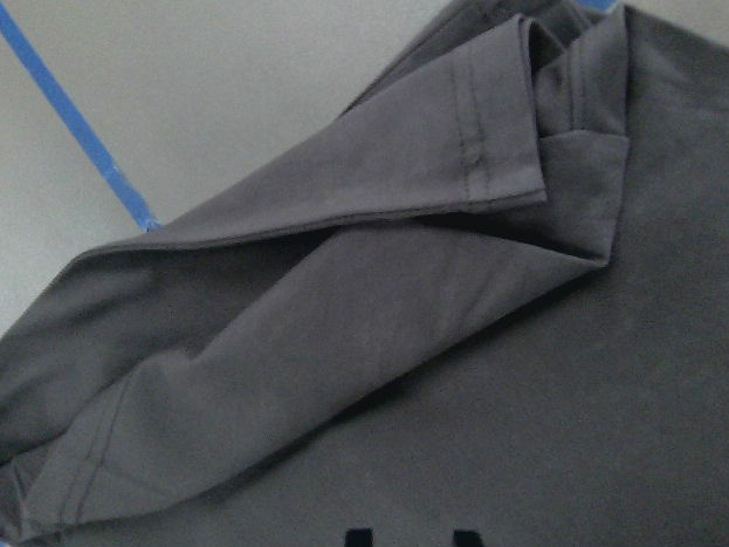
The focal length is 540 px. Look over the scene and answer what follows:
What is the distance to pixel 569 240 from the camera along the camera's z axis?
0.563 feet

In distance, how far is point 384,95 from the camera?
182 mm

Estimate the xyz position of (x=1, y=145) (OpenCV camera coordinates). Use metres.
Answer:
(-0.182, -0.064, 0.271)

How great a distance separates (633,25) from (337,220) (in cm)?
11.3

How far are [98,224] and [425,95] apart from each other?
0.166 m

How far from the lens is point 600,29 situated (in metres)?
0.164

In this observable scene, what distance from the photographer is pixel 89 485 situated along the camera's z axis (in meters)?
0.232

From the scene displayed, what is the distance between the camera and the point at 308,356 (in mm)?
193

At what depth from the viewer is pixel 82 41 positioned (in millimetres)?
248

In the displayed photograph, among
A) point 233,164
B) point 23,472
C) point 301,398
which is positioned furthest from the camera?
point 23,472

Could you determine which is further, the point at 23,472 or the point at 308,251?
the point at 23,472

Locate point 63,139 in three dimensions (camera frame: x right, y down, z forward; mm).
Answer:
(-142, -63, 256)

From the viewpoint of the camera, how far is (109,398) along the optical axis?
228 millimetres

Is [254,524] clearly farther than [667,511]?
Yes

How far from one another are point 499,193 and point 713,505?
0.121 m

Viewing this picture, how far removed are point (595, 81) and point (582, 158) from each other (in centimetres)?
2.3

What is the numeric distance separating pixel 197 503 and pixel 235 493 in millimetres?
21

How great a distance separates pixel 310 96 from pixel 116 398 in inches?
5.80

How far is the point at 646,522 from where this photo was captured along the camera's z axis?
0.587ft

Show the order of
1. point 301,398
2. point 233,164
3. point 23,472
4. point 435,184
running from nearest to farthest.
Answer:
1. point 435,184
2. point 301,398
3. point 233,164
4. point 23,472

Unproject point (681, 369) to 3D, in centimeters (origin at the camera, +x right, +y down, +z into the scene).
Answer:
(10.1, 3.1, 17.2)

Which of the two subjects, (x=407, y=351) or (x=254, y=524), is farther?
(x=254, y=524)

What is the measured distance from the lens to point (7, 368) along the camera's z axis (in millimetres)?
241
